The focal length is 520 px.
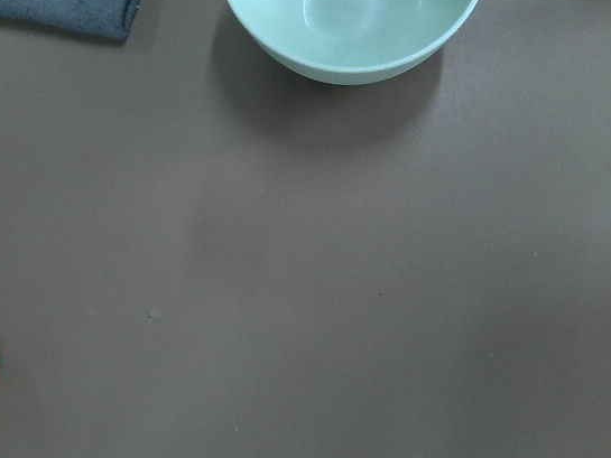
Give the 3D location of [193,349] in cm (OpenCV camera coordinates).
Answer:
(-6.1, 6.6, 28.6)

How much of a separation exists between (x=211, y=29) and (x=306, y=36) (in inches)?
2.36

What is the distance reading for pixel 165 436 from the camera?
28.1 centimetres

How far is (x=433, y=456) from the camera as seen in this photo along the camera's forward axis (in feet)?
0.89

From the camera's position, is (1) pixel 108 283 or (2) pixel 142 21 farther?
(2) pixel 142 21

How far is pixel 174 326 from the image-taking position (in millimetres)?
288

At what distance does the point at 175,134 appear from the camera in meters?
0.30

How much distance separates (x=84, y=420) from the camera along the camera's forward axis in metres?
0.28

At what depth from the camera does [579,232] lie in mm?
283

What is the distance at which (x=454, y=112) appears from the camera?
0.30 m

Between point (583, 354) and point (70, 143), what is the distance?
0.31 meters

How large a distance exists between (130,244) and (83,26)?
133 millimetres

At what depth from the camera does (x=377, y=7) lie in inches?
11.87

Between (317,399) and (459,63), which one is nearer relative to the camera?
(317,399)

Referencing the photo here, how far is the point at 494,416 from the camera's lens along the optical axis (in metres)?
0.27

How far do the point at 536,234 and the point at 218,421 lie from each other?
7.90 inches

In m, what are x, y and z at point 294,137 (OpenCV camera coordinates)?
(-0.006, -0.053, 0.300)

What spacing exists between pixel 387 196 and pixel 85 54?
7.93 inches

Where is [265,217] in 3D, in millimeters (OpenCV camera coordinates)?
(-23, -6, 294)

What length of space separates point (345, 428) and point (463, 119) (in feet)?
0.60

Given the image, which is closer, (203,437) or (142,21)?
(203,437)
